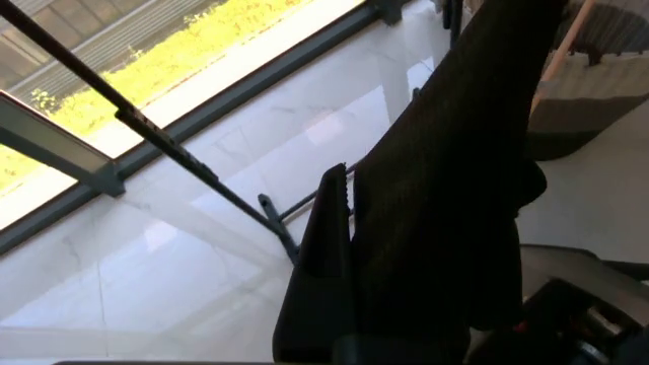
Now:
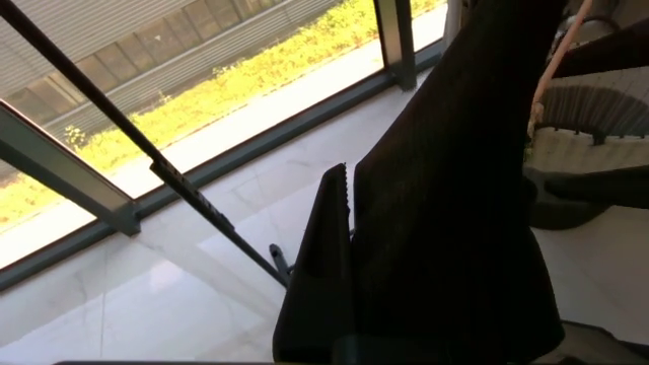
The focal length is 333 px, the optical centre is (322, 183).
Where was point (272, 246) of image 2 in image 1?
[261, 196]
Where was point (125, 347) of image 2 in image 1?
[125, 304]
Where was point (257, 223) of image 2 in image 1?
[247, 179]
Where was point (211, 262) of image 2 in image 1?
[201, 216]
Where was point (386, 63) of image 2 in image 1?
out of view
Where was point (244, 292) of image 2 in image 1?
[238, 243]
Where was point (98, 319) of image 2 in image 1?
[95, 280]
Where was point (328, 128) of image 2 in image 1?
[310, 71]
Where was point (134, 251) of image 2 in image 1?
[121, 212]
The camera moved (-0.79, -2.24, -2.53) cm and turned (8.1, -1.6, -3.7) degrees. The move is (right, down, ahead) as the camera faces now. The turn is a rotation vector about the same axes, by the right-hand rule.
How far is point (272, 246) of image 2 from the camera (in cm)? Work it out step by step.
Match in image 1: (261, 196)
Lens distortion: small
With the camera's turn undone = (261, 196) rotated by (-8.1, 1.6, 3.7) degrees = (267, 240)
Disparity in y = 240 − 246 = -6 px, too small to triangulate
Depth ≈ 100.7 cm
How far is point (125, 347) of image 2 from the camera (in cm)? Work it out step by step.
Match in image 1: (125, 304)
Lens distortion: small
With the camera's turn undone = (125, 304) rotated by (-8.1, 1.6, 3.7) degrees = (117, 344)
Disparity in x = 117 − 125 = -8 px, too small to triangulate
Depth ≈ 94.8 cm
